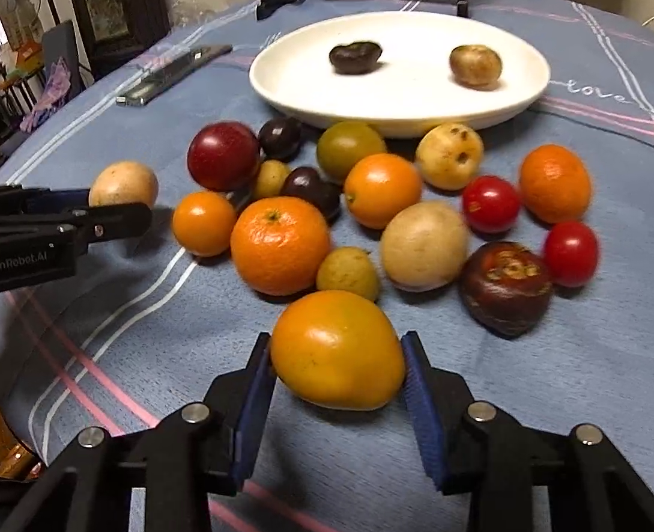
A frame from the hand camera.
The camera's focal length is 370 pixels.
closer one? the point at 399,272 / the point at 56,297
point at 399,272

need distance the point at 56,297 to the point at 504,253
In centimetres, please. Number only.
24.2

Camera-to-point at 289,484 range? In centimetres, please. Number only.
11.1

